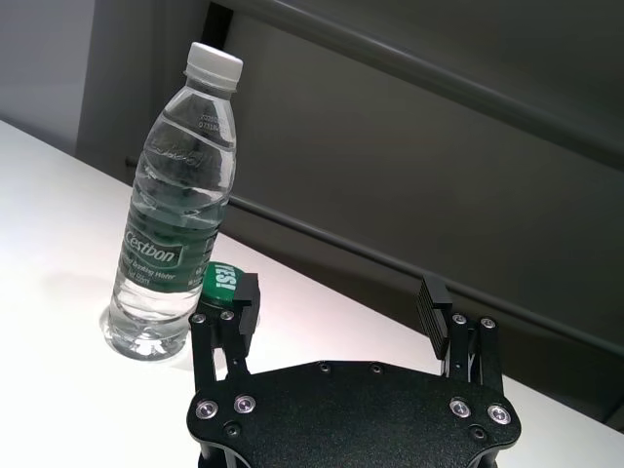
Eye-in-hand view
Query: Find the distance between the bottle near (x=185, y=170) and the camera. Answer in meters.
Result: 0.220 m
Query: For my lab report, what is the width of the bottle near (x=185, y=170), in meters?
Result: 0.055 m
